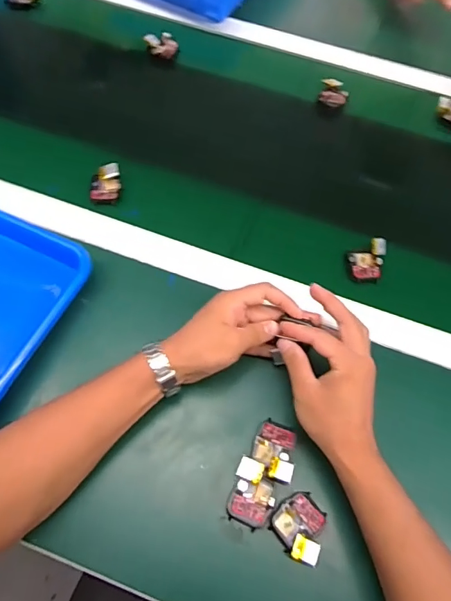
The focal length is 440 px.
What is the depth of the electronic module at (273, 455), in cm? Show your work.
Opposite edges: (273, 421), (273, 480)
Actual span ≈ 5.7 cm
Span in the image = 480 − 421 = 59 px
Distance from the camera = focal length × actual span ÷ span in the image = 440 × 5.7 ÷ 59 = 42.5 cm
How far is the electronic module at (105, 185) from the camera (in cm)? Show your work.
Opposite edges: (109, 163), (109, 203)
Actual span ≈ 5.2 cm
Span in the image = 203 − 163 = 40 px
Distance from the camera = focal length × actual span ÷ span in the image = 440 × 5.2 ÷ 40 = 57.2 cm
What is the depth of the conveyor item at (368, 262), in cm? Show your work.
Opposite edges: (374, 237), (374, 282)
Actual span ≈ 5.5 cm
Span in the image = 282 − 237 = 45 px
Distance from the camera = focal length × actual span ÷ span in the image = 440 × 5.5 ÷ 45 = 53.8 cm
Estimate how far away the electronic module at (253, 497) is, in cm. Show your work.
Opposite edges: (262, 463), (244, 524)
Actual span ≈ 5.9 cm
Span in the image = √((262 − 244)² + (524 − 463)²) = 64 px
Distance from the camera = focal length × actual span ÷ span in the image = 440 × 5.9 ÷ 64 = 40.6 cm
